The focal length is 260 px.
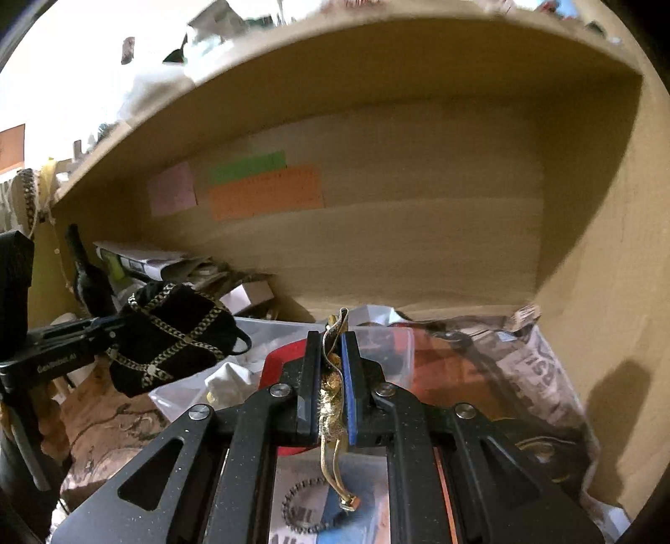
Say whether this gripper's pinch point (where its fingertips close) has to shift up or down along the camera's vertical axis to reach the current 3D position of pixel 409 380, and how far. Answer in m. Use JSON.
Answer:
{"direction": "down", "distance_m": 0.056}

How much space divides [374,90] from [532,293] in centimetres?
35.4

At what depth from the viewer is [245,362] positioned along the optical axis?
356mm

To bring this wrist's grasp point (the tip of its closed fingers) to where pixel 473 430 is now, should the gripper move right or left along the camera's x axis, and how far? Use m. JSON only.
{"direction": "right", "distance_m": 0.041}

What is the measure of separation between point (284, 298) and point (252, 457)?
0.396m

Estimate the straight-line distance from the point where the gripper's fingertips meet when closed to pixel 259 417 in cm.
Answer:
6.7

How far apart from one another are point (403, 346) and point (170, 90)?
341 mm

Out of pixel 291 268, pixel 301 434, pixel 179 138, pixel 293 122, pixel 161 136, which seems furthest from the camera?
pixel 291 268

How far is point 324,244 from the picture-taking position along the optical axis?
379 mm

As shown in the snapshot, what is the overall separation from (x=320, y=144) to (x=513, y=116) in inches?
10.49

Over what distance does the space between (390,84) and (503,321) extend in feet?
1.168

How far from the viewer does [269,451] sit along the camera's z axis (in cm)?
5.6

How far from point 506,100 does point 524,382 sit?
355mm

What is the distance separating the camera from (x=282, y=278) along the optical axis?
0.425m

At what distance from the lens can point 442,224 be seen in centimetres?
31.6

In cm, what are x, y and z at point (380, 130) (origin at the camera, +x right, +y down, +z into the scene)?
(6.5, -18.6, 28.5)

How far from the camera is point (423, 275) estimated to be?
355 mm

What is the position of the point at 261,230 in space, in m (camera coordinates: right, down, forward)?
(-0.109, -0.074, 0.399)

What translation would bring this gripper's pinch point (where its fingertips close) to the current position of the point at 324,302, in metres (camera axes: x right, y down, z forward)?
(-0.009, 0.006, 0.294)

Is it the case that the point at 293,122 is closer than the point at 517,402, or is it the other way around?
the point at 517,402

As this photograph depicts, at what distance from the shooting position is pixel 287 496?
0.171 meters

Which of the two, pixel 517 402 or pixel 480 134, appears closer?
pixel 517 402

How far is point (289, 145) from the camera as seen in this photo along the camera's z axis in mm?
325

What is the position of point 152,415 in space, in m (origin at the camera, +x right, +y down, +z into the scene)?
(-0.249, 0.196, 0.262)

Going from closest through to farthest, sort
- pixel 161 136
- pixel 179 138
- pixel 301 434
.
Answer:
pixel 301 434 → pixel 161 136 → pixel 179 138

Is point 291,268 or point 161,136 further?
point 291,268

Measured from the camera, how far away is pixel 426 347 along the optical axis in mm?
356
